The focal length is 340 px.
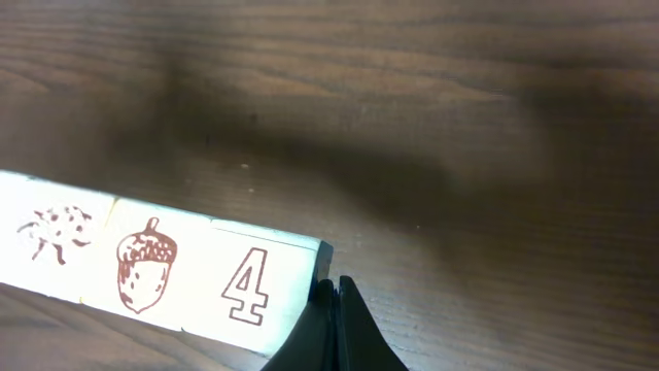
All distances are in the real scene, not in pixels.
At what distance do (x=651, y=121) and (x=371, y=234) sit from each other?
0.151 metres

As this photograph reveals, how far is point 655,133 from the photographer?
163 millimetres

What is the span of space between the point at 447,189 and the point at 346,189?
5.7 centimetres

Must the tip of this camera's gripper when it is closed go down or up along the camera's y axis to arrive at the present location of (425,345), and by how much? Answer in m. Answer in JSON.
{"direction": "down", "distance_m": 0.047}

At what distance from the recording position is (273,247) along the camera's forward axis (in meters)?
0.088

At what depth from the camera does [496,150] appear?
181mm

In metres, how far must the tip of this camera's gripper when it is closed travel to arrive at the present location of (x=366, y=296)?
0.094

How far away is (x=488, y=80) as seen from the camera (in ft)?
0.629

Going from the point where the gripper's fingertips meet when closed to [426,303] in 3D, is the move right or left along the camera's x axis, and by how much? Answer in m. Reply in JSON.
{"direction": "right", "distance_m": 0.052}

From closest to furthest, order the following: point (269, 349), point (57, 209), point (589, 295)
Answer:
point (269, 349), point (57, 209), point (589, 295)

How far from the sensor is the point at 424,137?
194mm

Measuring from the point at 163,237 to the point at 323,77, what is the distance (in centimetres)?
16.0

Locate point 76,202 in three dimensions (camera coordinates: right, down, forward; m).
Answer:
(-0.078, 0.006, 0.103)

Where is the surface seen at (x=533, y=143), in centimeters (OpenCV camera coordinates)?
(11.1, -2.2, 17.7)

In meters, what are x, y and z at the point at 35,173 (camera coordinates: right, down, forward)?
(-0.243, -0.009, 0.276)

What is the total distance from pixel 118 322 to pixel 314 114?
7.49 inches

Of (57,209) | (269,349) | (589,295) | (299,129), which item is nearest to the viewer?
(269,349)

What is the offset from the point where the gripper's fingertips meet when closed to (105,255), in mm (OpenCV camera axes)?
(-63, -14, 1)

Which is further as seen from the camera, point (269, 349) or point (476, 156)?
point (476, 156)

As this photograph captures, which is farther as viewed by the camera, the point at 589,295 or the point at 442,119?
the point at 442,119

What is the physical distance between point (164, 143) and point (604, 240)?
274 mm

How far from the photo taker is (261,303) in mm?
84

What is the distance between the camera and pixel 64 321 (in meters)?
0.235

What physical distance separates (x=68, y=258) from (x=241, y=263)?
0.180 ft

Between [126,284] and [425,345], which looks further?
[425,345]

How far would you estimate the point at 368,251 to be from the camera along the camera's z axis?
0.188 meters

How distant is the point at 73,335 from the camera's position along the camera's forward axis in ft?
0.753
